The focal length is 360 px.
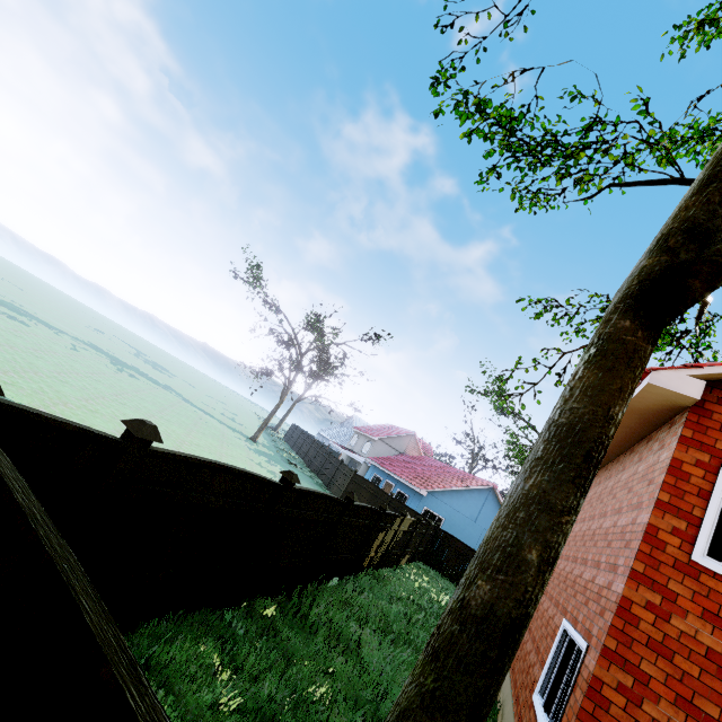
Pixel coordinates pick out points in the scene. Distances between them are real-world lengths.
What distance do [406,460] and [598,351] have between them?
31937 mm

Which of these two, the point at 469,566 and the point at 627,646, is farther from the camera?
the point at 627,646

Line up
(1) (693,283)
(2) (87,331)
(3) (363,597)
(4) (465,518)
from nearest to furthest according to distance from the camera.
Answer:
(1) (693,283) → (3) (363,597) → (4) (465,518) → (2) (87,331)

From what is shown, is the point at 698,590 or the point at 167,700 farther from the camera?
the point at 698,590

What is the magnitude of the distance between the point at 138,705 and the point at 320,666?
6.56 m

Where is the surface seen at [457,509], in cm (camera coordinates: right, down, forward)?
(713, 1097, 2670)

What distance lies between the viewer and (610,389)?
3.36 meters

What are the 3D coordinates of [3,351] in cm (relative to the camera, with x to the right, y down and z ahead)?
(-1258, -34, 1272)

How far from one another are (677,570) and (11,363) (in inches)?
685

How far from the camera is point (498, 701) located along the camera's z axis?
9219 millimetres

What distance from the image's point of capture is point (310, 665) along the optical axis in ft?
19.5

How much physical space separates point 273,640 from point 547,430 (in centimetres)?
579

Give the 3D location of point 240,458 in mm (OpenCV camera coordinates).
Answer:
(-6511, 5288, 19562)

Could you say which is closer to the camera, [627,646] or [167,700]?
[167,700]

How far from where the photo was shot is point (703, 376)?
17.1 feet

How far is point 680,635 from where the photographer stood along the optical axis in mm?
4320

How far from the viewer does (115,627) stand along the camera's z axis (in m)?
1.36

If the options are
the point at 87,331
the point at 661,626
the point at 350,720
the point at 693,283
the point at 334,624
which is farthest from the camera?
the point at 87,331

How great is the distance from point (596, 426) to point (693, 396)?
3.06m

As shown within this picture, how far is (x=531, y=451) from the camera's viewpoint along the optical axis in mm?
3576

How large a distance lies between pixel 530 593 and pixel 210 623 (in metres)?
4.91

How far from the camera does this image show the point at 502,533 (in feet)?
10.9

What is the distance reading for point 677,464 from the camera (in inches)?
198
